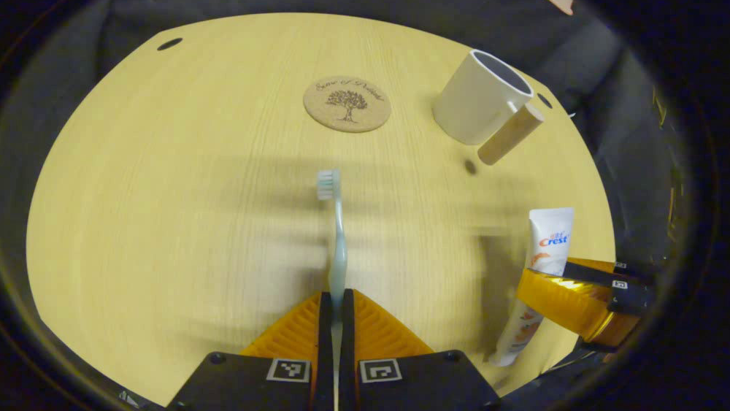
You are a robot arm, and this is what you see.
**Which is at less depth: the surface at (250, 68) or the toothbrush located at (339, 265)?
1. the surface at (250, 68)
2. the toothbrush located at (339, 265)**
2.

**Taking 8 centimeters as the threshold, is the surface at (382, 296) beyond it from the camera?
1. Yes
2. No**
1.

